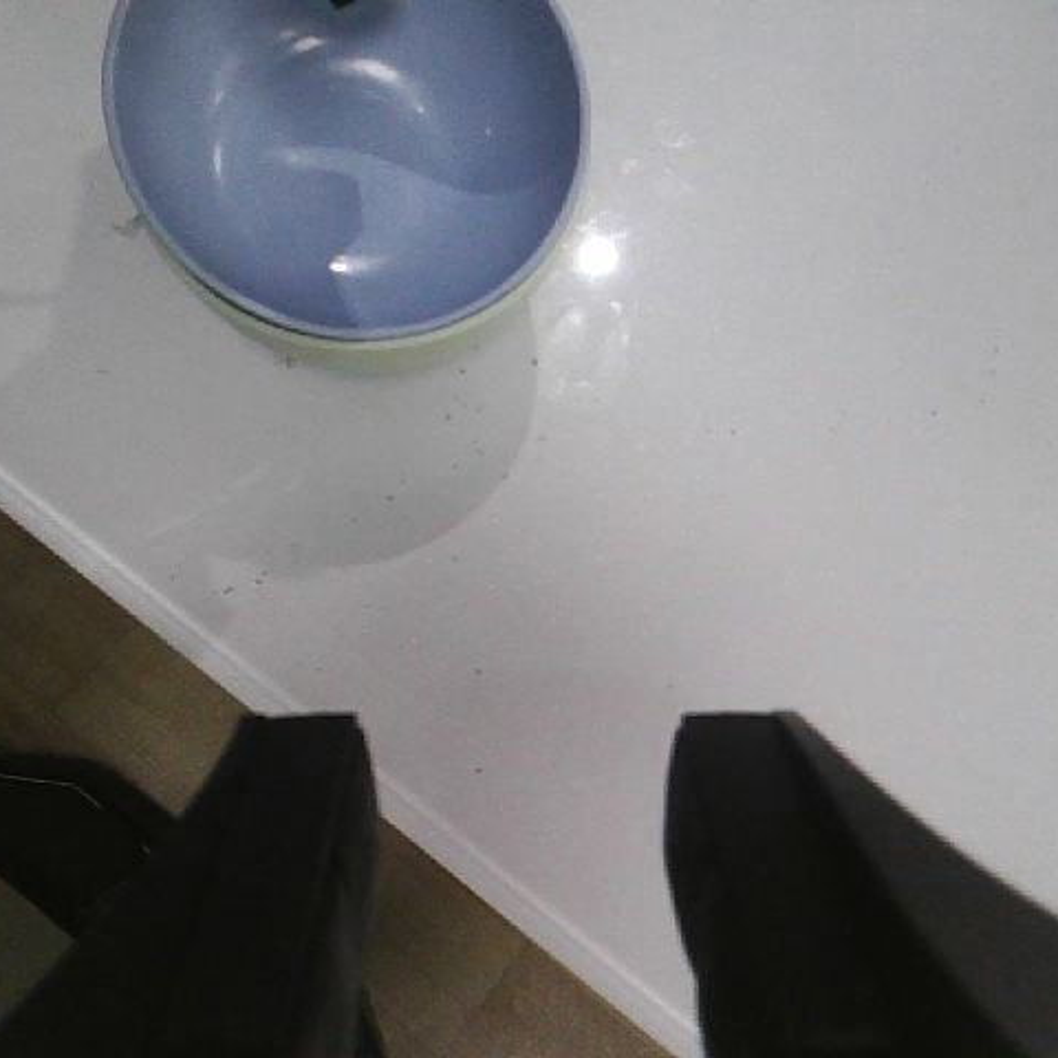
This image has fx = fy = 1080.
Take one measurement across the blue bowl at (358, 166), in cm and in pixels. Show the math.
True size ~ 13.0 cm
Edges: (120, 170), (578, 170)
Size in the image = 578 - 120 = 458 px
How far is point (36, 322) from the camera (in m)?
0.36
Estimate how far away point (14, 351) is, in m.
0.36
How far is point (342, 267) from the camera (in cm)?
35.9
